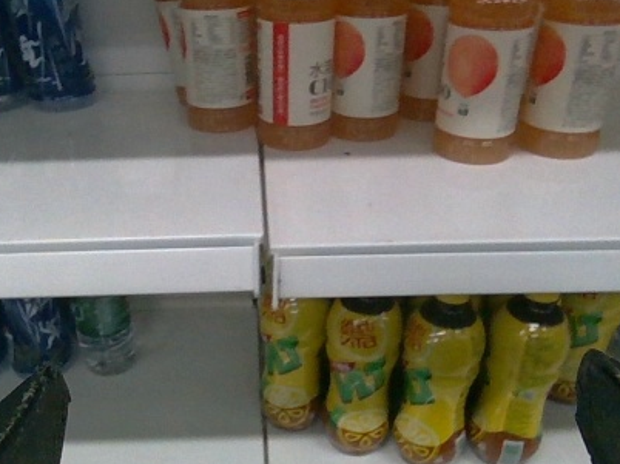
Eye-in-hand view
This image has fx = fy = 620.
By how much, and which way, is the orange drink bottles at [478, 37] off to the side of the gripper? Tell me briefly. Maybe 5.9 inches right.
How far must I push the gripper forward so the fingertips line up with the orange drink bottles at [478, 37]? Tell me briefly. Still 15.2 inches.
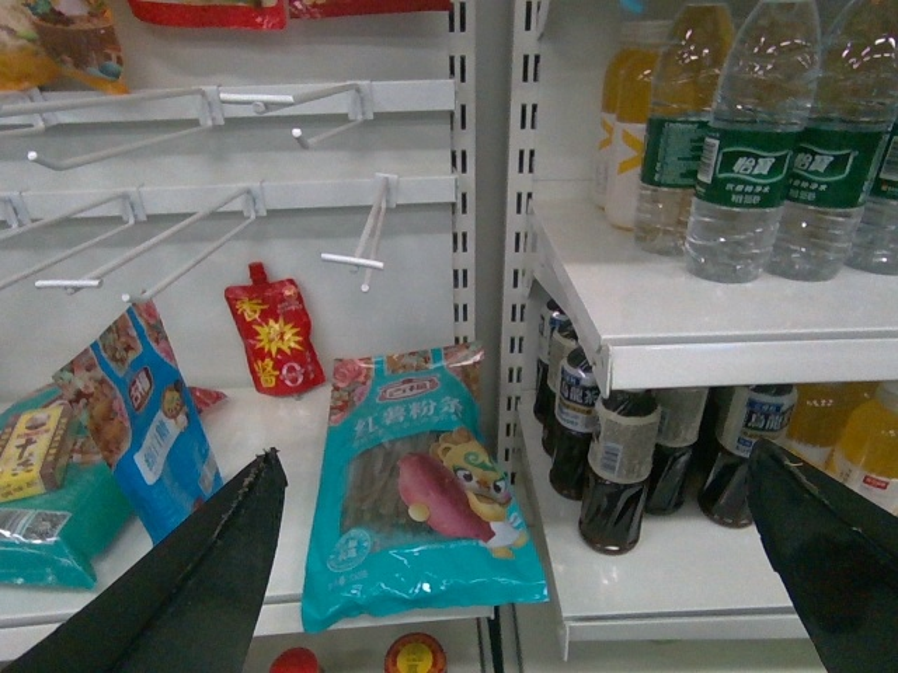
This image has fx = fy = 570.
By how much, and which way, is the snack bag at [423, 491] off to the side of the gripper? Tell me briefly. Maybe 1.6 inches left.
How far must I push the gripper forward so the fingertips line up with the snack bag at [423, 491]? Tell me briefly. Still 12.4 inches.
